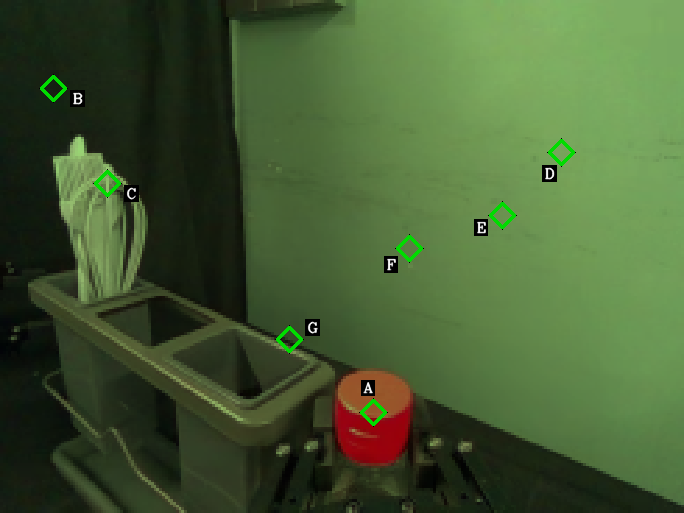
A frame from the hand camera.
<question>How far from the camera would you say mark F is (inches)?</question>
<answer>29.9 inches</answer>
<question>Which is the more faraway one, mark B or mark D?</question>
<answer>Mark B</answer>
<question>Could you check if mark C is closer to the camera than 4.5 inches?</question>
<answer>No</answer>
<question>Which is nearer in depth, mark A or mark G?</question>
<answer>Mark A</answer>
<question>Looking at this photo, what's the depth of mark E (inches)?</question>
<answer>25.8 inches</answer>
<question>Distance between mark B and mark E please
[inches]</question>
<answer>30.5 inches</answer>
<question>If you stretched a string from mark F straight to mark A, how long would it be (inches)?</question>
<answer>25.4 inches</answer>
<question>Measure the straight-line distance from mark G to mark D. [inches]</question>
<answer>27.0 inches</answer>
